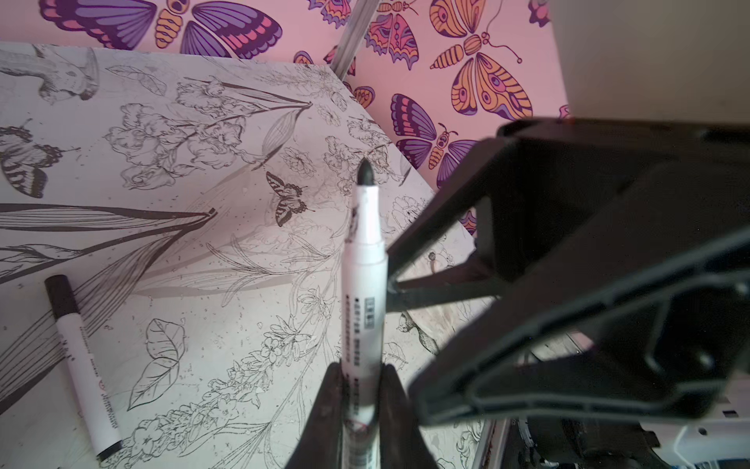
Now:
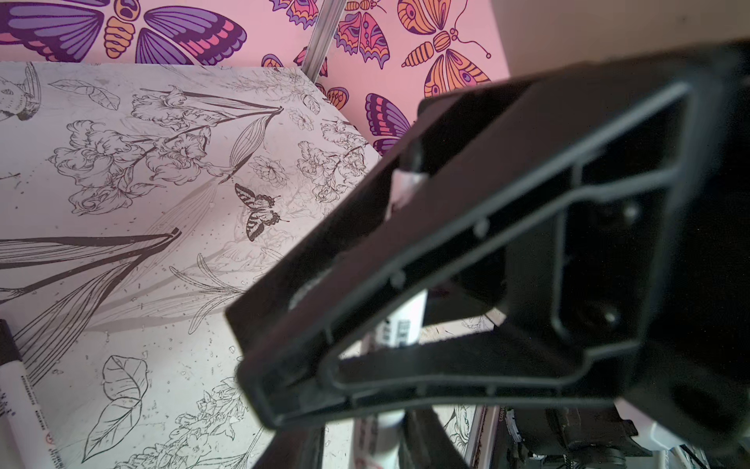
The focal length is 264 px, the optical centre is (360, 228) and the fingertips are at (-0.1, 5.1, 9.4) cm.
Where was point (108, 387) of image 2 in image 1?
[150, 347]
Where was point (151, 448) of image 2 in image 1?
[186, 406]
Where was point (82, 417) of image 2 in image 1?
[128, 371]
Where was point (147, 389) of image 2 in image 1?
[184, 352]
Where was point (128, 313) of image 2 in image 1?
[169, 282]
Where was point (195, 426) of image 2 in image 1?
[225, 391]
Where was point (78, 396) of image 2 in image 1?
[126, 352]
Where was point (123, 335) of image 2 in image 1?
[164, 301]
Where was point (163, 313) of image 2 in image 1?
[200, 285]
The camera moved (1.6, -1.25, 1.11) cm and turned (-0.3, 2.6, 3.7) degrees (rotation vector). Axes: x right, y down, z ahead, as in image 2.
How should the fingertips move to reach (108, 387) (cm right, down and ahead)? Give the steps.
In image 1: (150, 347)
Lens distortion: small
Corrected for the turn = (150, 347) rotated by (0.3, -2.6, -3.7) degrees = (139, 364)
Disparity in x = 139 - 108 = 31 px
Pixels from centre = 139 - 360 = -221 px
Depth = (focal length * move right - pixels from centre * move ahead) / disparity = (264 * 1.6 - (-221) * 1.11) / 31 = (422.4 - (-245.31)) / 31 = 667.71 / 31 = 21.5 cm
Right of the camera ≈ -20.6 cm
Down from the camera ≈ 12.2 cm
From the fingertips = (right, down, depth) - fingertips = (-20.6, 12.2, 21.5) - (-0.1, 5.1, 9.4) = (-20.5, 7.1, 12.1) cm
Between the fingers? no
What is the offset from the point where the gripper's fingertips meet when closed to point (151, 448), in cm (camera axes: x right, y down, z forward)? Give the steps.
In image 1: (186, 406)
Lens distortion: small
Corrected for the turn = (186, 406) rotated by (0.3, -2.6, -3.7) degrees = (181, 421)
Disparity in x = 181 - 151 = 30 px
Pixels from centre = 181 - 360 = -179 px
Depth = (focal length * move right - pixels from centre * move ahead) / disparity = (264 * 1.6 - (-179) * 1.11) / 30 = (422.4 - (-198.69)) / 30 = 621.09 / 30 = 20.7 cm
Right of the camera ≈ -16.4 cm
Down from the camera ≈ 16.2 cm
From the fingertips = (right, down, depth) - fingertips = (-16.4, 16.2, 20.7) - (-0.1, 5.1, 9.4) = (-16.3, 11.1, 11.3) cm
Between the fingers? no
